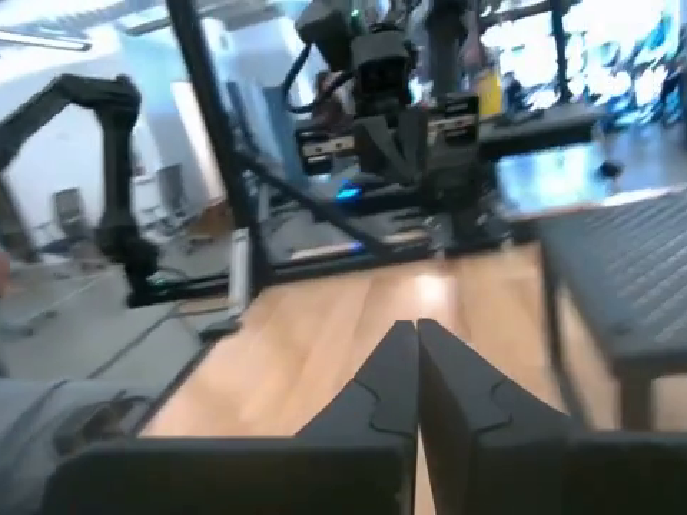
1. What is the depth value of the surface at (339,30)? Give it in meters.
Close to 0.449 meters.
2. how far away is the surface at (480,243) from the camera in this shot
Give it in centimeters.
Roughly 71.7 centimeters from the viewpoint.
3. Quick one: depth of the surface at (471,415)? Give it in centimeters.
The depth is 6.4 centimeters.
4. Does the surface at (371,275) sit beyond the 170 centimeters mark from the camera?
No.
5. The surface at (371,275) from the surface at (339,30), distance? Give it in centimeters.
Just about 39.0 centimeters.
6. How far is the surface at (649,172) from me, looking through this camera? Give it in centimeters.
The camera is 352.5 centimeters from the surface at (649,172).
